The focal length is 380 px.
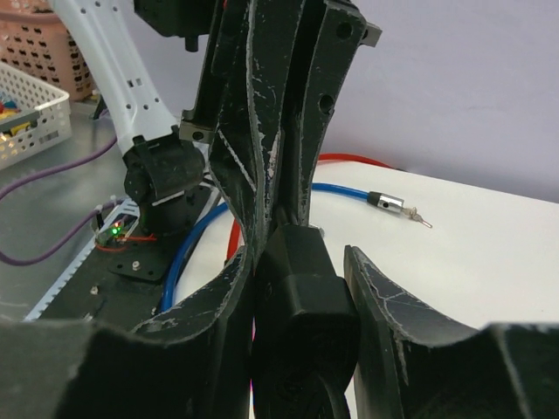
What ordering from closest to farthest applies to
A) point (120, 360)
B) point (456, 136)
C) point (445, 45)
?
point (120, 360) < point (445, 45) < point (456, 136)

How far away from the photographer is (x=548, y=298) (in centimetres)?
52.0

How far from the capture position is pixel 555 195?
2.419 ft

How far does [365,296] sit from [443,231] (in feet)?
1.88

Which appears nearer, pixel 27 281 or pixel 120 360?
pixel 120 360

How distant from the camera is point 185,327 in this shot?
0.07 meters

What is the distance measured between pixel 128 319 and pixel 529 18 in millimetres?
712

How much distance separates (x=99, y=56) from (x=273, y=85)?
0.35 m

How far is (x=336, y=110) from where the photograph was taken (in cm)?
72.5

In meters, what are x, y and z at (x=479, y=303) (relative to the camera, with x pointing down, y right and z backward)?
(0.131, 0.279, -0.502)

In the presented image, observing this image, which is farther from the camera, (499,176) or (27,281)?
(499,176)

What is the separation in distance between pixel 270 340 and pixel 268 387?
0.01 metres

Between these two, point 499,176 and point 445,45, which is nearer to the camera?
point 445,45

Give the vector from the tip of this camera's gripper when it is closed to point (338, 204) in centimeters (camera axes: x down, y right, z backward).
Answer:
(-2.5, 9.1, -48.6)

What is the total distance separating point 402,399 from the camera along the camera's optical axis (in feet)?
0.20

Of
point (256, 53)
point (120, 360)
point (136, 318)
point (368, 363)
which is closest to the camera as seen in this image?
point (120, 360)

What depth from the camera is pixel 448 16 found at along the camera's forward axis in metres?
0.58

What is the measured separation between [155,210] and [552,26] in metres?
0.66

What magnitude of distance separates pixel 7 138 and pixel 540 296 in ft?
2.70

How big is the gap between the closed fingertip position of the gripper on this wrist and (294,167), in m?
0.04

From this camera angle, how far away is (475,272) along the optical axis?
1.786 feet

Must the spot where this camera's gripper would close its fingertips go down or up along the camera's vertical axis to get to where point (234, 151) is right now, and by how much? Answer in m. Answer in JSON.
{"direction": "up", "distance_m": 0.047}

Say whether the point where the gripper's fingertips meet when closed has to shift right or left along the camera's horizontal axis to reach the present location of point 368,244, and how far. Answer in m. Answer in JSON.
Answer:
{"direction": "right", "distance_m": 0.126}

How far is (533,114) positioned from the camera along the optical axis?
0.65m

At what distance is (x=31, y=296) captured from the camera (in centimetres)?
45.3

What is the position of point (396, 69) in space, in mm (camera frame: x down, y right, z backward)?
(-248, 207, -652)

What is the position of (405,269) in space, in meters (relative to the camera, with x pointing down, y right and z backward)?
(0.087, 0.185, -0.538)
